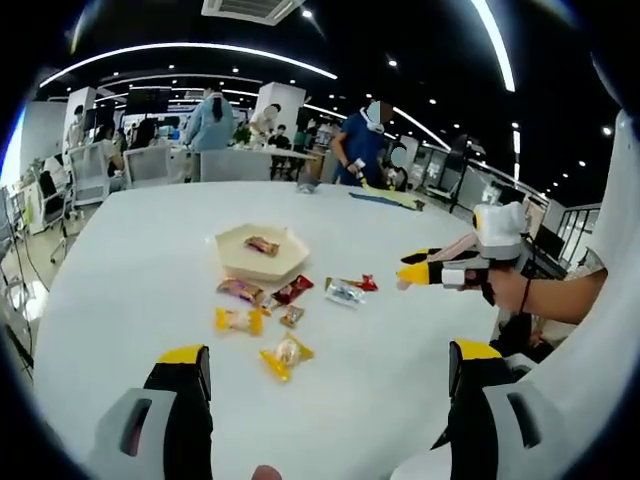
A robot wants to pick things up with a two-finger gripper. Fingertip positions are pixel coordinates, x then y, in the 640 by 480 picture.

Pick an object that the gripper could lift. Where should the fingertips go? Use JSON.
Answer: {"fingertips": [[342, 277], [363, 302]]}

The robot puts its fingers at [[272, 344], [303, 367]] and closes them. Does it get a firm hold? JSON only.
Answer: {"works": true}

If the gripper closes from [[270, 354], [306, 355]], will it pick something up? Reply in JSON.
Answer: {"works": false, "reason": "too_narrow"}

